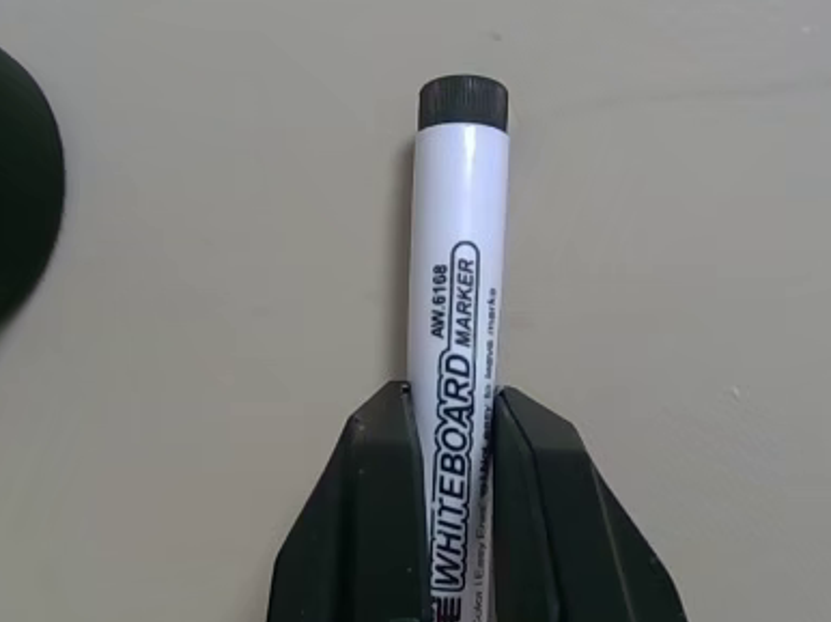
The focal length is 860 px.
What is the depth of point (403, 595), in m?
0.082
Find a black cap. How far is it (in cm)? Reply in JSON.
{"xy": [461, 97], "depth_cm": 13.0}
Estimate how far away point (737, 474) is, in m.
0.124
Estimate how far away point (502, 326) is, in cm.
13.6
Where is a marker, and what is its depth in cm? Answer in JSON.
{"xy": [461, 140], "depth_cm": 12.9}
